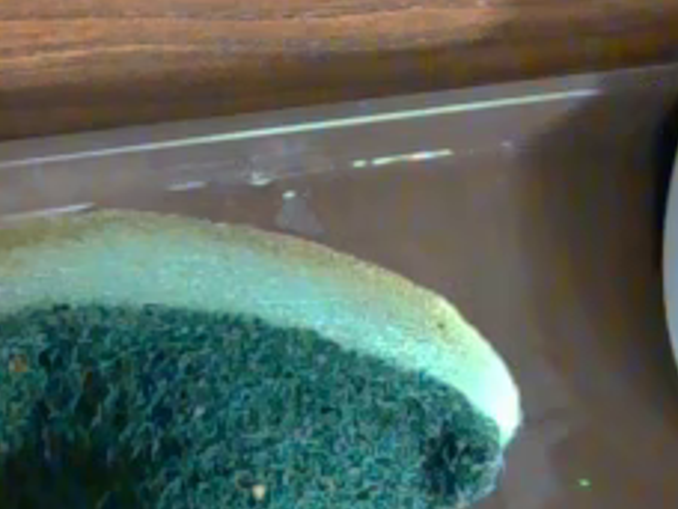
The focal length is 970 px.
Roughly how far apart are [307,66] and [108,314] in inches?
6.93

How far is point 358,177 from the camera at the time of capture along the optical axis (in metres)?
0.250

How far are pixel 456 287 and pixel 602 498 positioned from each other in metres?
0.080

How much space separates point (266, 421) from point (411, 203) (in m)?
0.181

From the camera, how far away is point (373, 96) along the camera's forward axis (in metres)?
0.254

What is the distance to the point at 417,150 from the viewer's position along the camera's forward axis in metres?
0.257

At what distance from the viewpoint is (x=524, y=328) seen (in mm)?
274

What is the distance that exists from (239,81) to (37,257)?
0.534 ft

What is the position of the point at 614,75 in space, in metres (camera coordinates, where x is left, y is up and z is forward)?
(-0.071, 0.046, 0.273)

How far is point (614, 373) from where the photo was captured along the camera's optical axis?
289 millimetres

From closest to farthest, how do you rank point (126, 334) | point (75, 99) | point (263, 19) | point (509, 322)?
1. point (126, 334)
2. point (75, 99)
3. point (263, 19)
4. point (509, 322)

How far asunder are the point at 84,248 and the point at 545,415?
0.217 metres

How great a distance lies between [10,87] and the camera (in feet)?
0.694

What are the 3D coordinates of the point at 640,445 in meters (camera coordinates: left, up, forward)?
(-0.087, -0.056, 0.294)

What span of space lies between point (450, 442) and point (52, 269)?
0.124ft

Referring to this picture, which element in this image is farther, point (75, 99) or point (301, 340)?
point (75, 99)

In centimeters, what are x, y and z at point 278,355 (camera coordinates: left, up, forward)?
(0.5, -0.8, 8.1)

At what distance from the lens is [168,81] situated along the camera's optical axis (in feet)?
0.752

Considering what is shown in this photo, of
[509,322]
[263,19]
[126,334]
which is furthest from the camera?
[509,322]

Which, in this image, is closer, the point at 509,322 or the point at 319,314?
the point at 319,314

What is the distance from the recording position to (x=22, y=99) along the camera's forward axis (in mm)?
213

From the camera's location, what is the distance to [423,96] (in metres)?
0.248

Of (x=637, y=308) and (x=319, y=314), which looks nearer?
(x=319, y=314)
